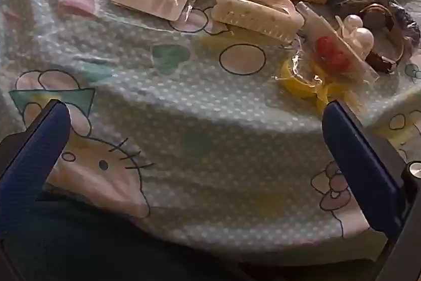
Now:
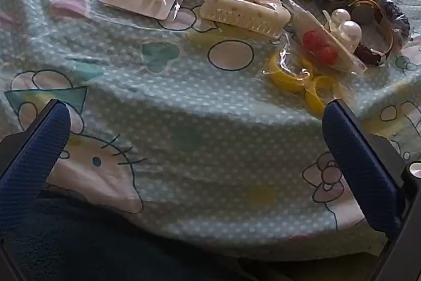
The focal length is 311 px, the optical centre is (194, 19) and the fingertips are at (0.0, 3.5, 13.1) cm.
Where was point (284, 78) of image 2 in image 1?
[296, 84]
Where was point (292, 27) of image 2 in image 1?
[305, 33]
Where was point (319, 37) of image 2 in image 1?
[331, 43]
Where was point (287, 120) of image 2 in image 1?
[298, 127]
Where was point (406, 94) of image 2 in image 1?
[415, 102]
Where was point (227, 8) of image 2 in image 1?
[240, 11]
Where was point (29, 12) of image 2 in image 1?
[36, 9]
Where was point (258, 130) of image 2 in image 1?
[269, 137]
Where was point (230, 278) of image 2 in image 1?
out of view
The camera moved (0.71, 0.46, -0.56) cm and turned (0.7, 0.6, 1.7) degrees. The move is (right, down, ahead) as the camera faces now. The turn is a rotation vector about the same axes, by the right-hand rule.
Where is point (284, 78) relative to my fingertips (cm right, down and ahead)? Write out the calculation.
Match in image 1: (296, 84)
Lens distortion: too large to triangulate
Depth ≈ 22.5 cm
Right of the camera ≈ 6.8 cm
Down from the camera ≈ 4.4 cm
From the fingertips = (right, down, depth) − fingertips = (6.8, 4.4, 22.5) − (0.0, 3.5, 13.1) = (6.8, 0.9, 9.4) cm
Between the fingers? no
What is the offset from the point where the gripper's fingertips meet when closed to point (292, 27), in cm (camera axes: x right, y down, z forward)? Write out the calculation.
Match in image 1: (305, 33)
Lens distortion: too large to triangulate
Depth ≈ 25.5 cm
Right of the camera ≈ 8.4 cm
Down from the camera ≈ 0.7 cm
From the fingertips = (right, down, depth) − fingertips = (8.4, 0.7, 25.5) − (0.0, 3.5, 13.1) = (8.4, -2.8, 12.4) cm
Between the fingers? no
